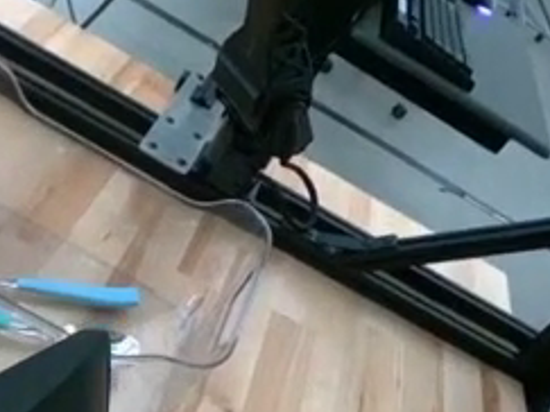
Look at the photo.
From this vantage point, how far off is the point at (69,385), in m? The point at (69,385) sits about 0.089 m away.
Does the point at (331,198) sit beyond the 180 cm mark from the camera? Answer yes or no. No.
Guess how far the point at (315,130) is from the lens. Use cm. 285.6 cm, roughly.
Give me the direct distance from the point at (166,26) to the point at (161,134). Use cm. Somewhere around 218.1 cm.
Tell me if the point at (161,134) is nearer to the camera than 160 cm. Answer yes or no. Yes.
